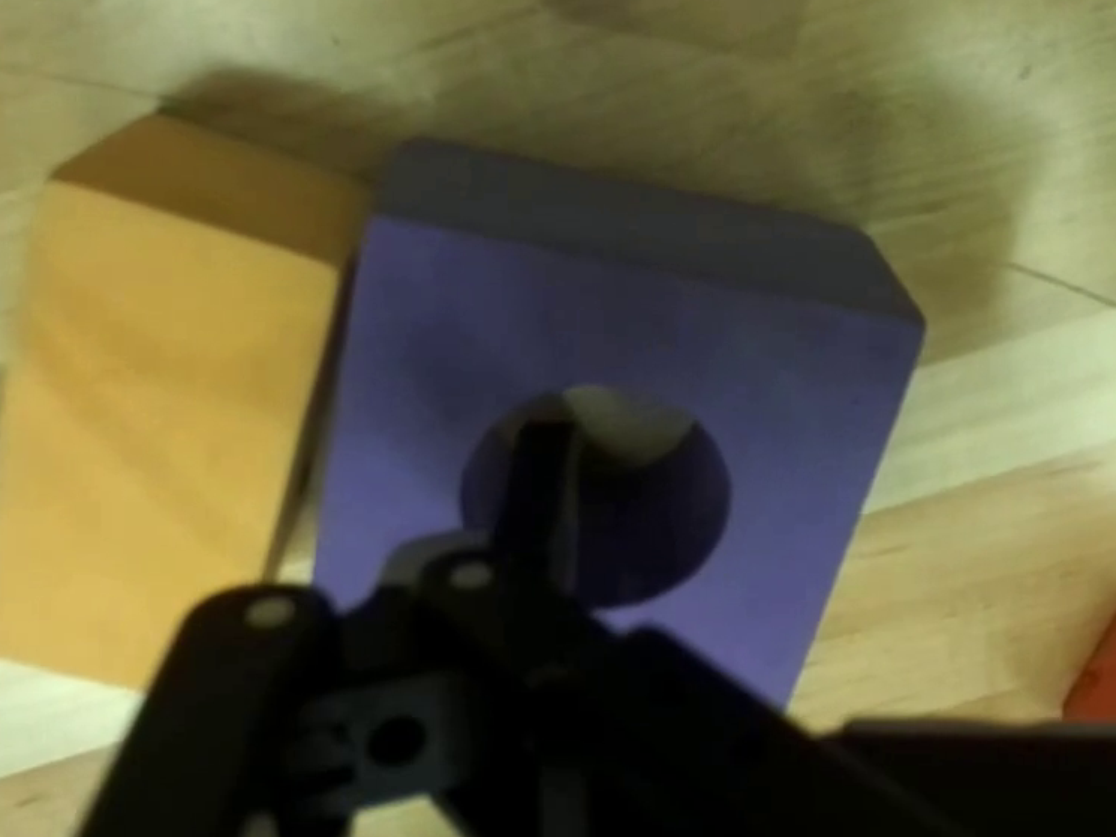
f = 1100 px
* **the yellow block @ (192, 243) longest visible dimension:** 8.3 cm
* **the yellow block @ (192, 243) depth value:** 13.8 cm
